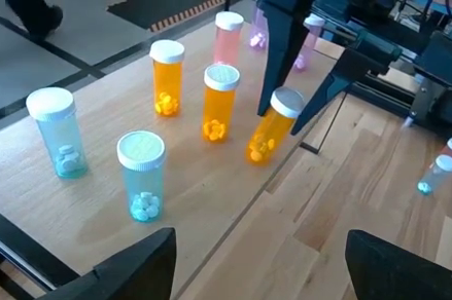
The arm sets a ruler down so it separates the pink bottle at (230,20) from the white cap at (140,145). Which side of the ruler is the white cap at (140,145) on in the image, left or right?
left
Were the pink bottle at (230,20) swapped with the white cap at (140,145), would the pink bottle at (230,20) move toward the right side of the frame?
no
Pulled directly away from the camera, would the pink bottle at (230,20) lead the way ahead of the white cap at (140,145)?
yes
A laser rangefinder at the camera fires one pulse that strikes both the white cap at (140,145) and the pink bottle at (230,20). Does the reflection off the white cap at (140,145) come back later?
no
